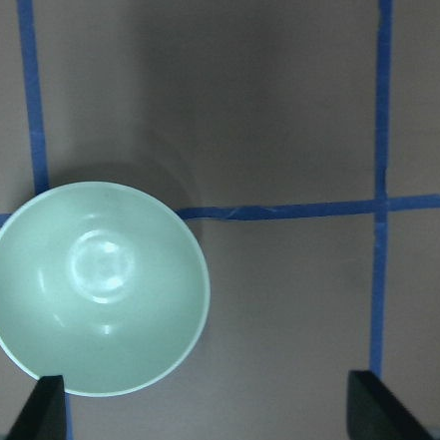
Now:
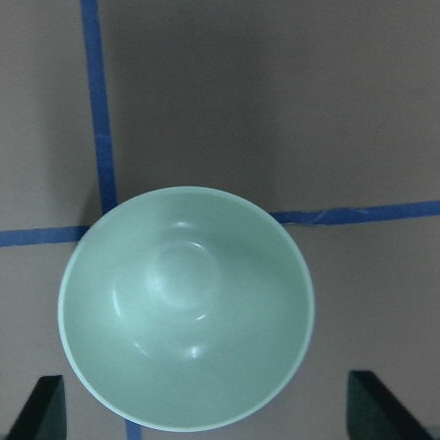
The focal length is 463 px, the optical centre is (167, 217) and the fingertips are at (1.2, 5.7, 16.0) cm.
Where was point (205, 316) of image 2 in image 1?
[121, 298]
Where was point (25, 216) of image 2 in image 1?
out of view
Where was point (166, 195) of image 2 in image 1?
[82, 188]
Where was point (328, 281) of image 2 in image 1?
[237, 270]
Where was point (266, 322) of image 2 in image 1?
[168, 304]
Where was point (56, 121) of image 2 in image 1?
out of view
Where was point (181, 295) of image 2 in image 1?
[101, 279]
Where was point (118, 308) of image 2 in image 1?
[43, 287]
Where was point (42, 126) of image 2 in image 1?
out of view
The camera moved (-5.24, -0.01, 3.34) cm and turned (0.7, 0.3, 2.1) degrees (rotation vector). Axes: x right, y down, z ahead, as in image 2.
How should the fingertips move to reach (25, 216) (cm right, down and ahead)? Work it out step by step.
In image 1: out of view, so can't triangulate
Estimated depth ≈ 28.2 cm
Right of the camera = (x - centre x) × depth / focal length = (25 - 167) × 28.2 / 463 = -8.6 cm
Down from the camera = (y - centre y) × depth / focal length = (216 - 217) × 28.2 / 463 = -0.1 cm
Offset = (right, down, depth) - fingertips = (-8.6, -0.1, 28.2) - (1.2, 5.7, 16.0) = (-9.8, -5.8, 12.2) cm
Would the fingertips close on that exact spot? no
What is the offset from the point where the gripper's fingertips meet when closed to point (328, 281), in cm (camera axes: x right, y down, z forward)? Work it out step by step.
In image 1: (237, 270)
Lens distortion: small
With the camera's turn undone = (237, 270) rotated by (-0.7, -0.3, -2.1) degrees = (237, 273)
Shift in x = 237 - 328 = -91 px
Pixels from centre = 237 - 167 = 70 px
Depth = (focal length × move right - pixels from centre × move ahead) / shift = (463 × (-5.24) - 70 × 3.34) / (-91) = (-2426.12 - 233.8) / (-91) = -2659.92 / (-91) = 29.2 cm
Right of the camera = (x - centre x) × depth / focal length = (328 - 167) × 29.2 / 463 = 10.2 cm
Down from the camera = (y - centre y) × depth / focal length = (281 - 217) × 29.2 / 463 = 4.0 cm
Offset = (right, down, depth) - fingertips = (10.2, 4.0, 29.2) - (1.2, 5.7, 16.0) = (9.0, -1.7, 13.2) cm
Would the fingertips close on that exact spot? no
